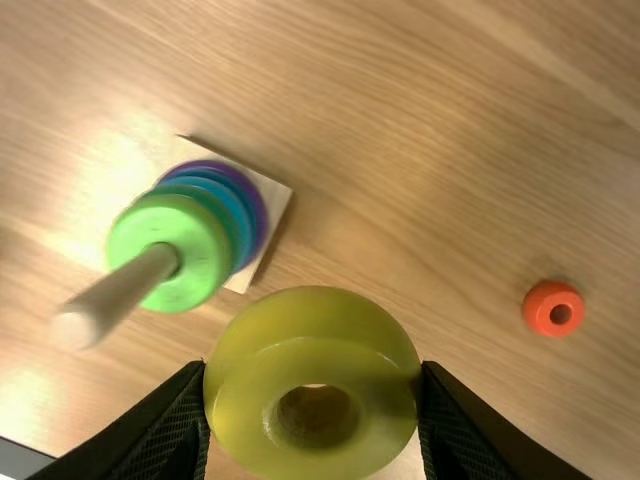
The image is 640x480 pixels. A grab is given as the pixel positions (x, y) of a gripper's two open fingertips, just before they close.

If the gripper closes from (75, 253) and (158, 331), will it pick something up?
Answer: Yes

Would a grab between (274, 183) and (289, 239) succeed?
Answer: No

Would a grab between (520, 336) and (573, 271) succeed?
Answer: Yes

